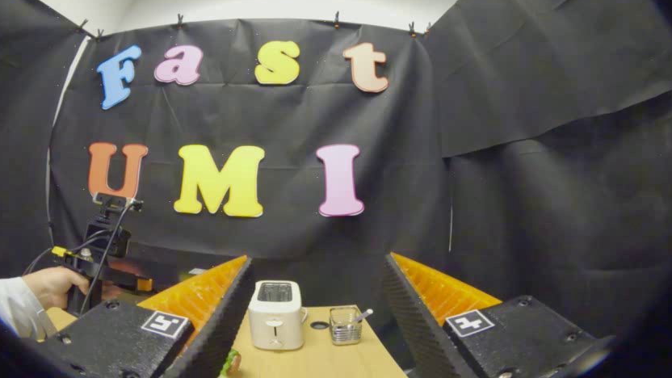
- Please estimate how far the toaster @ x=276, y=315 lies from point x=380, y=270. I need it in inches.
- About 21.0 in
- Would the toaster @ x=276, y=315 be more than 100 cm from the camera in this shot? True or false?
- False
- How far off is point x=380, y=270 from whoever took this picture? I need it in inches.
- About 37.4 in
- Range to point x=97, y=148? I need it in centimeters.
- About 79.7 cm
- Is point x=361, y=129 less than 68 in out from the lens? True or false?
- True
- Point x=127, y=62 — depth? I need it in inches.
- About 32.8 in
